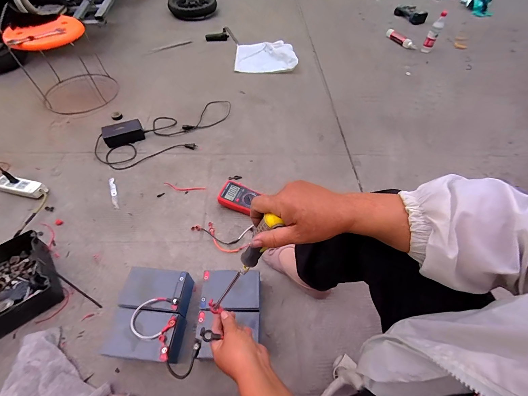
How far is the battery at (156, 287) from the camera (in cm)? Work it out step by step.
Edge pixels: (124, 284), (191, 295)
True size ≈ 18.4 cm
Size in the image = sqrt((191 - 124)^2 + (295 - 284)^2) = 68 px
Focal length ≈ 250 px
Depth = focal length * true size / size in the image = 250 * 18.4 / 68 = 67.6 cm
